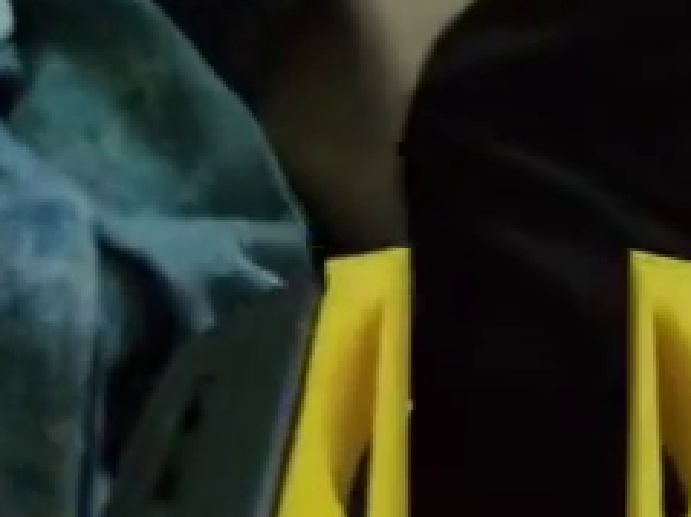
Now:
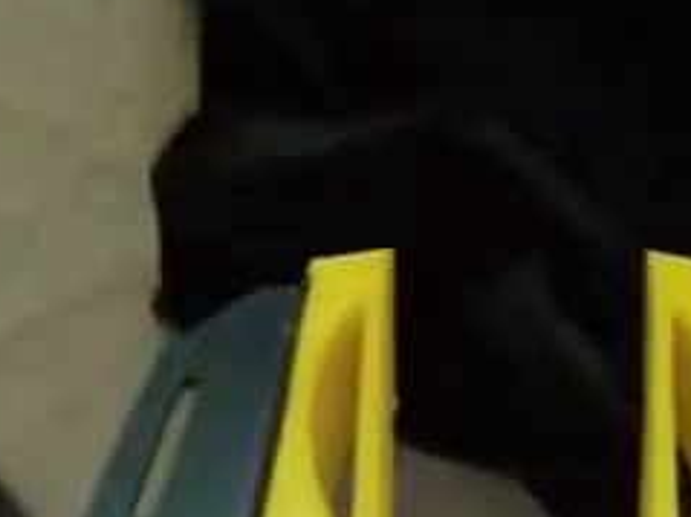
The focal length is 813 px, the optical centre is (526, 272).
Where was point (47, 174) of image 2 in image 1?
out of view
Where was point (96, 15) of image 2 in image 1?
out of view
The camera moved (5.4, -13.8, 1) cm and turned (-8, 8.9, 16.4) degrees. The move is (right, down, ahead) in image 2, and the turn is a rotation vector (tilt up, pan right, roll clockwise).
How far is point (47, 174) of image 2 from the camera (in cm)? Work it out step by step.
Same point in image 1: out of view, so can't triangulate
Estimated depth ≈ 22.0 cm
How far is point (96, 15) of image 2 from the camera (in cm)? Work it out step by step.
Same point in image 1: out of view, so can't triangulate
Estimated depth ≈ 23.4 cm
